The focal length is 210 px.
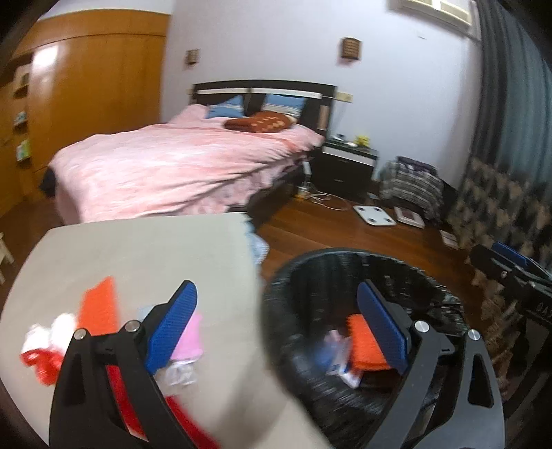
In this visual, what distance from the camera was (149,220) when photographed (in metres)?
0.416

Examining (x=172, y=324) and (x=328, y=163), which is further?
(x=328, y=163)

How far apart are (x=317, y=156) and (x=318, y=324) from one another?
1686 mm

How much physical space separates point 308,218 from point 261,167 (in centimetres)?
54.7

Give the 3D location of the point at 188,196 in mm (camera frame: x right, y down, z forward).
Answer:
(-316, -110, 703)

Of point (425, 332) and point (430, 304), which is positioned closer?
point (425, 332)

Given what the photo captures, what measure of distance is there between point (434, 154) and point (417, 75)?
83.4cm

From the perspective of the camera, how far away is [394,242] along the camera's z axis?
135.0 centimetres

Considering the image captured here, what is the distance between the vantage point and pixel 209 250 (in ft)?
1.196

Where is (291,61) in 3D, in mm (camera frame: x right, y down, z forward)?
(150, -1790, 1787)

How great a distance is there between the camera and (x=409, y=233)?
1.474 m

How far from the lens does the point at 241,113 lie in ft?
6.876

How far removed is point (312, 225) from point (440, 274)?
0.973 meters

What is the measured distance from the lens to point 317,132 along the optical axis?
1990mm

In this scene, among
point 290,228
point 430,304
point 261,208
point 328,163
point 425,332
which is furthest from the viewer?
point 328,163

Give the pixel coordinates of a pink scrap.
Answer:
[187, 336]

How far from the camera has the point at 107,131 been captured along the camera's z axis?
210.7 centimetres

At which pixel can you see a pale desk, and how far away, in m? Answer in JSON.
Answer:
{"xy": [154, 248], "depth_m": 0.344}

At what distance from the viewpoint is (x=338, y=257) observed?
39.7 centimetres
